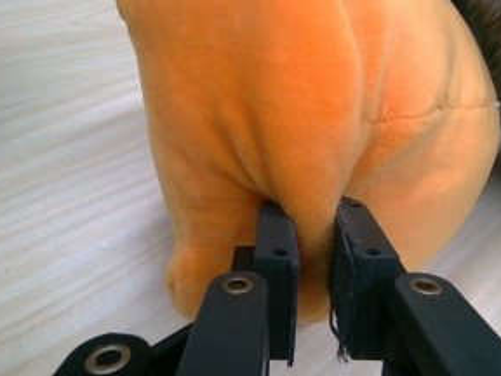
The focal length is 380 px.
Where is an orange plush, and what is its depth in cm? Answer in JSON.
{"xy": [317, 131], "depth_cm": 8.4}
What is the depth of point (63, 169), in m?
0.168
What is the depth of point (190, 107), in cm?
8.8
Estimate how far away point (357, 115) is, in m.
0.086
